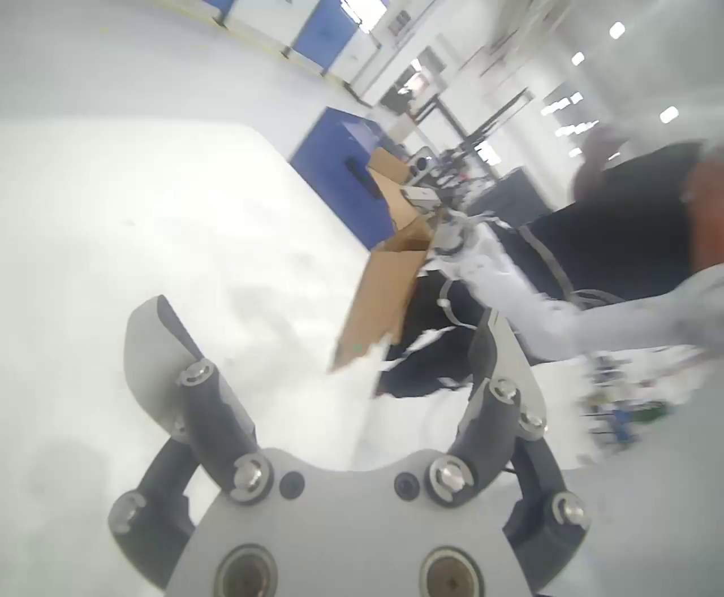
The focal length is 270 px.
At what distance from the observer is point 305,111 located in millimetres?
3303

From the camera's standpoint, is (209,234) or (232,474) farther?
(209,234)

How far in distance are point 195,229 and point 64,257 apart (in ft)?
0.519

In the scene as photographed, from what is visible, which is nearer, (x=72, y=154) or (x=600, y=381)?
(x=72, y=154)

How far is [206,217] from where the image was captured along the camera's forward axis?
41.4 centimetres

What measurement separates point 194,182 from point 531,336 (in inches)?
26.34

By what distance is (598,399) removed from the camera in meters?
4.498

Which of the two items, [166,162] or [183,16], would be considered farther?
[183,16]

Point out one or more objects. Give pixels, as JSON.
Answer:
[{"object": "carton", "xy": [383, 289]}]

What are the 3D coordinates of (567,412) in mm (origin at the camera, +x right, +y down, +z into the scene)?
(3216, 1705, 3857)

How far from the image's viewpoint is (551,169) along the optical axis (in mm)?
5036

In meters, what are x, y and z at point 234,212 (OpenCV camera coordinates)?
(-0.203, -0.150, 0.464)

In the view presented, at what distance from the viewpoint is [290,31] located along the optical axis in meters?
3.622

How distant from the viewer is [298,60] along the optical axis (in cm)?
419.5

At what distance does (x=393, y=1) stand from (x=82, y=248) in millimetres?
6679

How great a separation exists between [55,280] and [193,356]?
11.11 inches

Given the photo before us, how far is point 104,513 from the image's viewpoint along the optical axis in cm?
18.3

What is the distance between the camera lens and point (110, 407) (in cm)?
22.1
